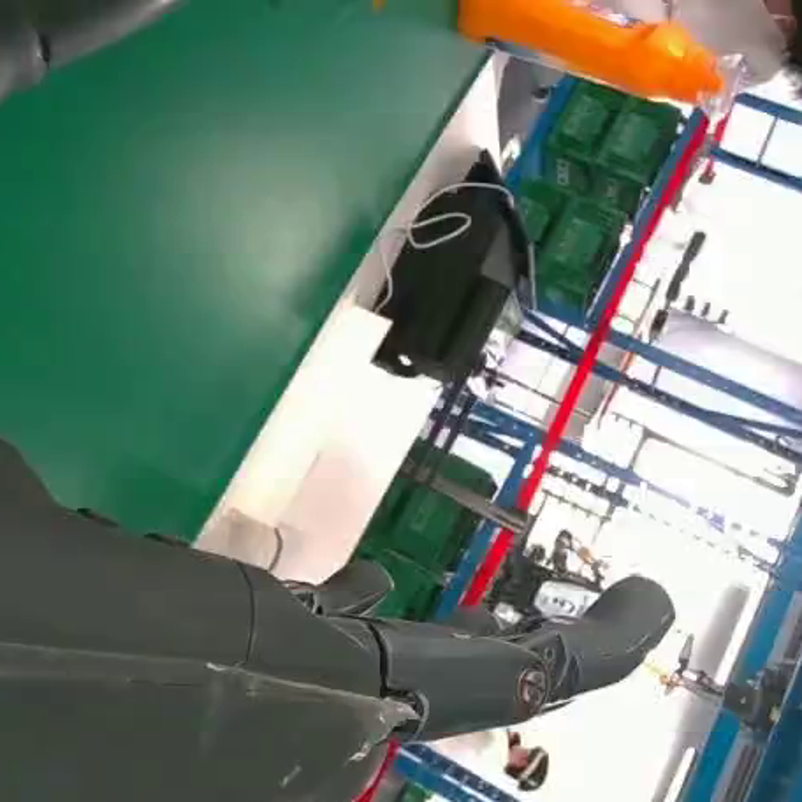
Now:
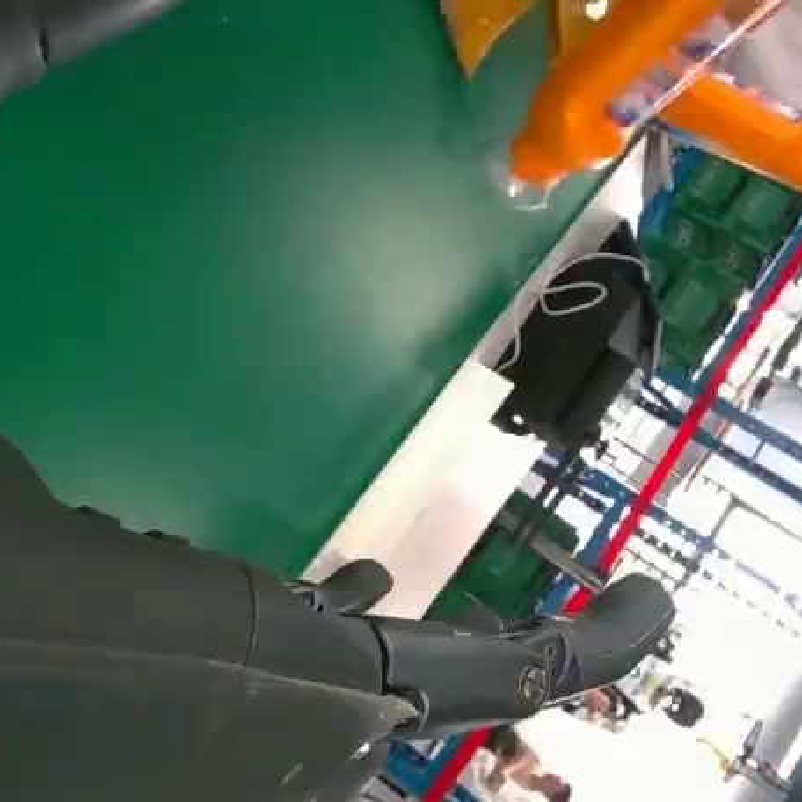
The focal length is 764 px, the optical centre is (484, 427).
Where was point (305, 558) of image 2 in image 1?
[199, 518]
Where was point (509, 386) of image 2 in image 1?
[387, 323]
